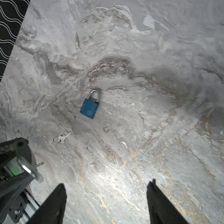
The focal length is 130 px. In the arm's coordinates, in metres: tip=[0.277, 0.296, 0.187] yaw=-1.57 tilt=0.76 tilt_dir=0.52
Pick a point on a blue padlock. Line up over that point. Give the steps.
Blue padlock: pixel (89, 109)
Going straight down, the gripper lands at: (144, 159)
Gap right in the image ≈ -0.114 m
Gap up in the image ≈ 0.099 m
Image right, in the arm's axes = (cos(yaw), sin(yaw)) = (cos(-1.57), sin(-1.57)) = (0.001, -1.000)
Image up, in the arm's axes = (-sin(yaw), cos(yaw)) = (1.000, 0.001)
Move = gap right × image right + gap up × image up = -0.114 × (0.001, -1.000) + 0.099 × (1.000, 0.001) = (0.099, 0.114) m
Goal = tip + move = (0.277, 0.296) + (0.099, 0.114) = (0.376, 0.410) m
Distance to move = √(0.099² + 0.114²) = 0.151 m
Lined up already (within 0.02 m)? 0.151 ≥ 0.02, so no
